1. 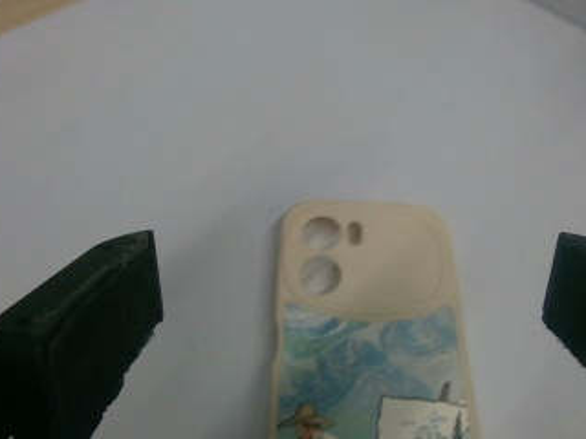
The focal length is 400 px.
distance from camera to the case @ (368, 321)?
17.0 cm
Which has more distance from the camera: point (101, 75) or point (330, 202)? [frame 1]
Point (101, 75)
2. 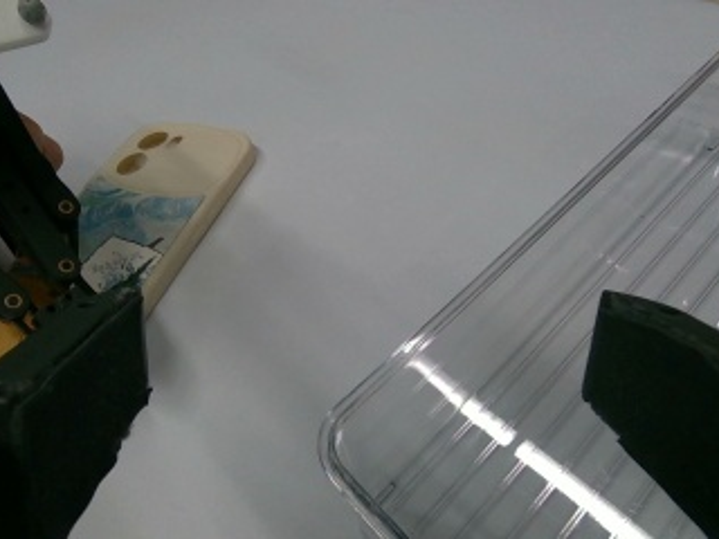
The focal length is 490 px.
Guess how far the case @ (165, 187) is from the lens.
24.7 cm
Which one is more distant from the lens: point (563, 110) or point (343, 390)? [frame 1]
Point (563, 110)
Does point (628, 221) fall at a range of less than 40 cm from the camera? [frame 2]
Yes
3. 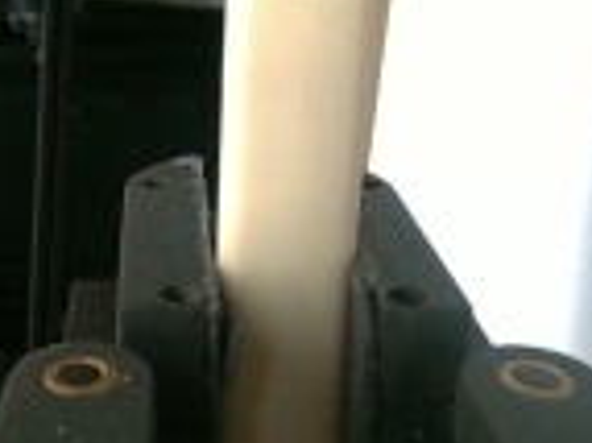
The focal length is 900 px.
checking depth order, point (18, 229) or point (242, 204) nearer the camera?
Point (242, 204)
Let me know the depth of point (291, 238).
8.4 cm
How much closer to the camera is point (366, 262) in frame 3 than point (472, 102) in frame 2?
19.6 cm
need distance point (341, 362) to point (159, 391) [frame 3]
1.8 cm
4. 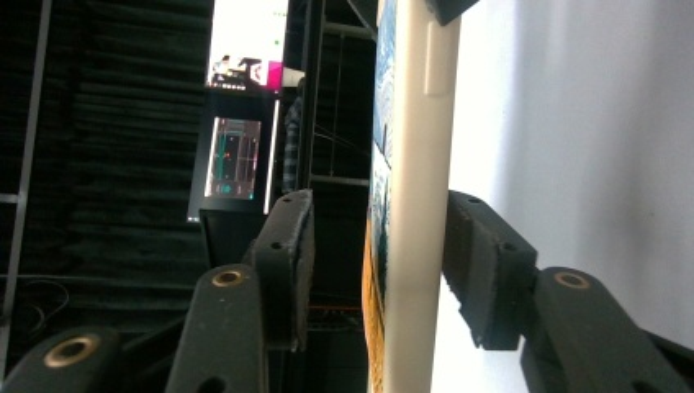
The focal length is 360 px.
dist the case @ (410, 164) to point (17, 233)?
244.4 cm
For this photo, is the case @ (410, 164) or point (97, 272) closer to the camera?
The case @ (410, 164)
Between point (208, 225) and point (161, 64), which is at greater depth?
Point (161, 64)
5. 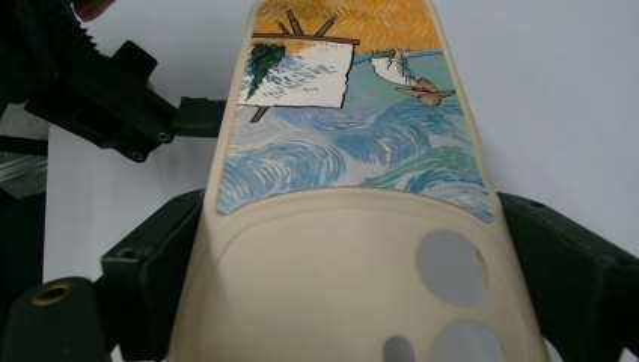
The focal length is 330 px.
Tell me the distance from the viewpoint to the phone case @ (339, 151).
8.5 cm
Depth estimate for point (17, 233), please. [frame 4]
180.7 cm
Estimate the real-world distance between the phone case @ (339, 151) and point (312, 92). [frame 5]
2.3 cm
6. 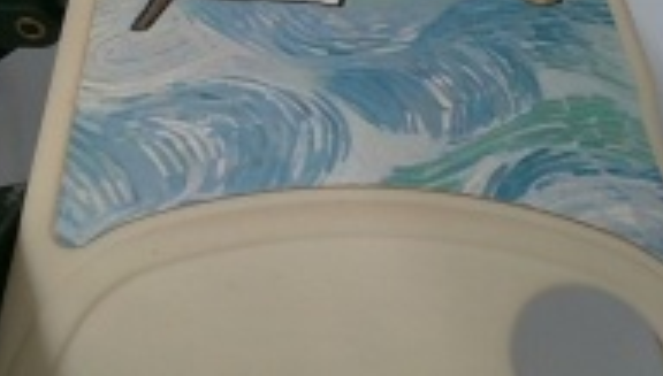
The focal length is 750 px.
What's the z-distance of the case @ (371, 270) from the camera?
7.5 cm
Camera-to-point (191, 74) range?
8.5 cm
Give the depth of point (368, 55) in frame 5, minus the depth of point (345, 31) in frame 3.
2.4 cm
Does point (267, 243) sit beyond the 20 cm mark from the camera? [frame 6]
No
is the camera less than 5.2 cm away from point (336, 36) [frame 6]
No
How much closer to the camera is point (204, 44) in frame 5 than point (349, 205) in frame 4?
147.8 cm
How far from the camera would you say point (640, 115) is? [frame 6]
8.8 cm
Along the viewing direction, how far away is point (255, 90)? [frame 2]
31.4 cm
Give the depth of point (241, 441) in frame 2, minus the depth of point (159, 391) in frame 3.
9.6 cm
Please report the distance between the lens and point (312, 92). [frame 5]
9.6 cm
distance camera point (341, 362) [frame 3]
8.6 cm
